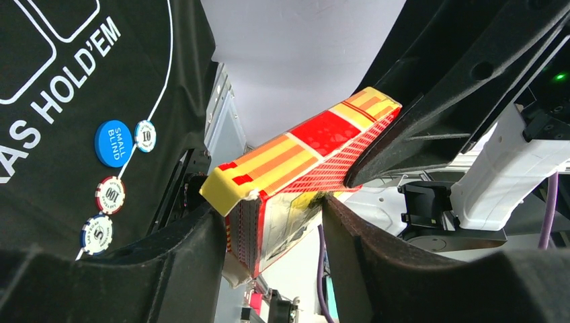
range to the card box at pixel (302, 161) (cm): 10.8
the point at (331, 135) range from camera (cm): 12.0
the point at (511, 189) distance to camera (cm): 31.2
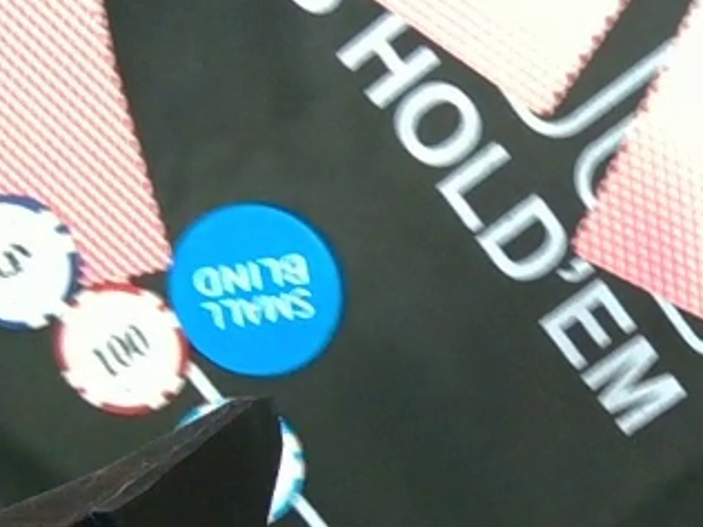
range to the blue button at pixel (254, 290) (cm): 29.0
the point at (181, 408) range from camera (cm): 30.6
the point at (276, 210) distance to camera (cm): 28.6
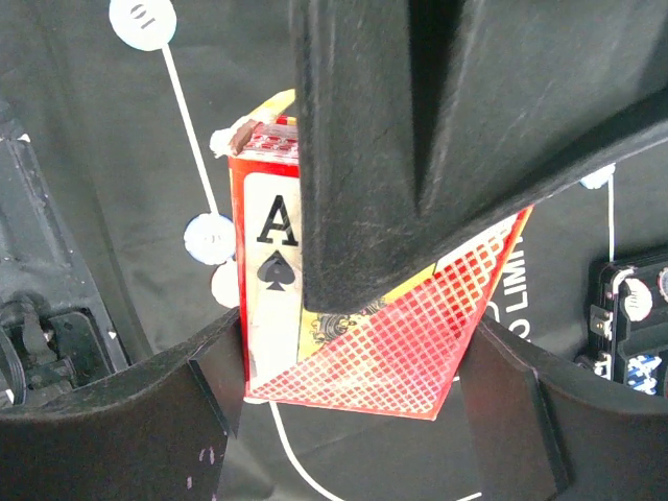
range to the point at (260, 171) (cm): 9.4
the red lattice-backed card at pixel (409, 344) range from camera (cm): 12.3
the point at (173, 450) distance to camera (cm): 9.3
